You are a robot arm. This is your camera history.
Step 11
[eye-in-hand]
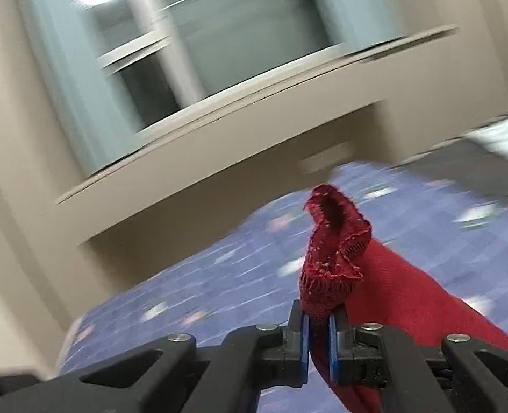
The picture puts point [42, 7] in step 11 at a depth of 1.68 m.
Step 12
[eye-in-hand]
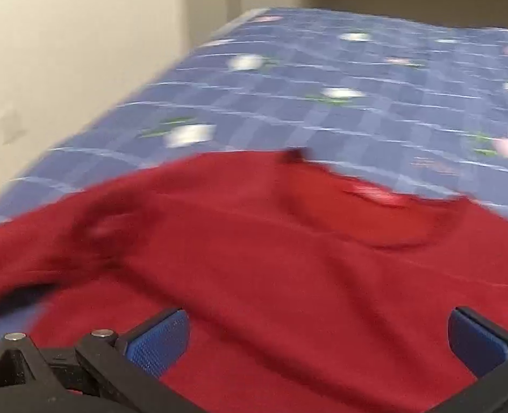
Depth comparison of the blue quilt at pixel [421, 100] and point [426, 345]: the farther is the blue quilt at pixel [421, 100].
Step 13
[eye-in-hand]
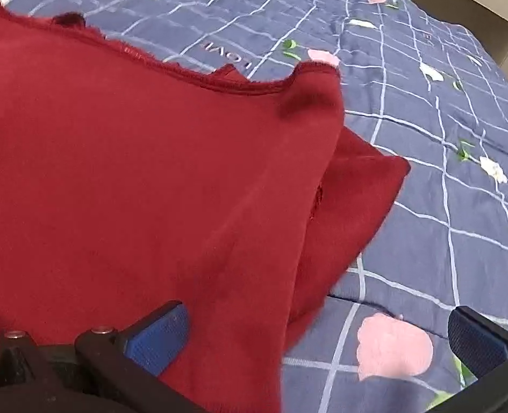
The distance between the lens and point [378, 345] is 0.17 m.
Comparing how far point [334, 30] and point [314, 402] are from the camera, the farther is point [334, 30].
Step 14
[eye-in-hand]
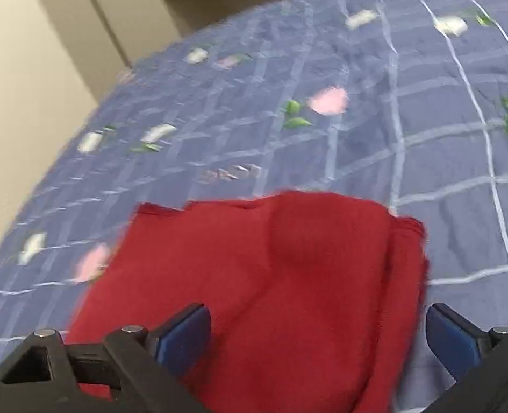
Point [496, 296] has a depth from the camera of 0.17 m.
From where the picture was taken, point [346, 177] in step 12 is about 0.38 m away.
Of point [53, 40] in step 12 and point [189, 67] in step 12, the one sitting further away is point [53, 40] in step 12.
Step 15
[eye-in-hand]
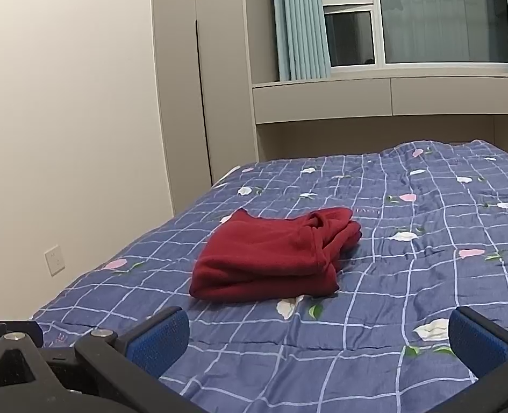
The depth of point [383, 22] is 2.33 m.
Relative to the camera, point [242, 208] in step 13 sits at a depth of 0.19 m.
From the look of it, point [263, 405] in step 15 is 0.32 m from the camera.
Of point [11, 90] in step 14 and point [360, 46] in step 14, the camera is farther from point [11, 90] in step 14.
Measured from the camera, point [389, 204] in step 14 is 0.25 m away.
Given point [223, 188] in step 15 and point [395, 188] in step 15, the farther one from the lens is point [223, 188] in step 15.
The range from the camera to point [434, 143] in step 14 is 0.27 m.
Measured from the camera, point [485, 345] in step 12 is 0.09 m away.
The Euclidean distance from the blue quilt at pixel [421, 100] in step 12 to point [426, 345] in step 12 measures 0.42 m.
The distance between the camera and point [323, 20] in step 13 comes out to 0.61 m.
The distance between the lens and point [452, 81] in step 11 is 1.55 m.
